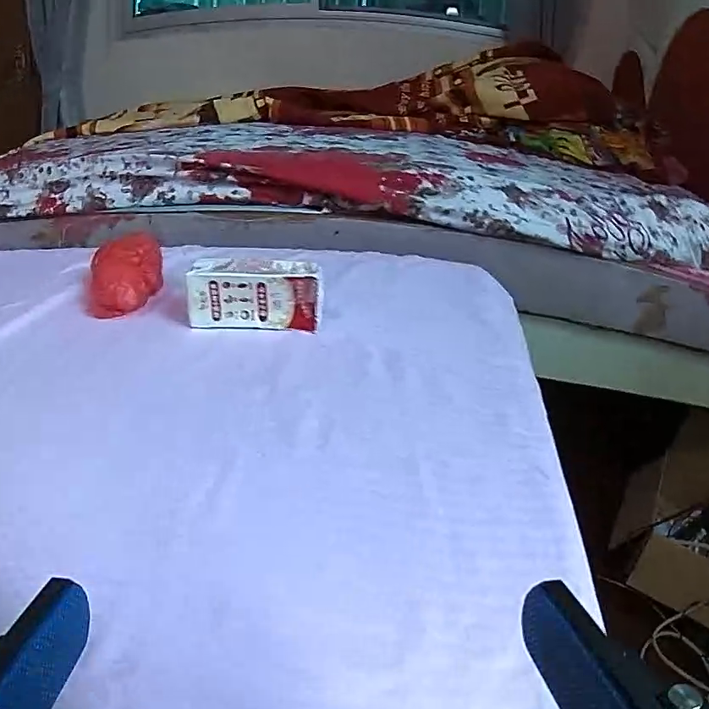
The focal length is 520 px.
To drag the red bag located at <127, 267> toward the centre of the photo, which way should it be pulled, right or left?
right
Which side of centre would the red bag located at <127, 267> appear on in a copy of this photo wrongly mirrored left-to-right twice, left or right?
left
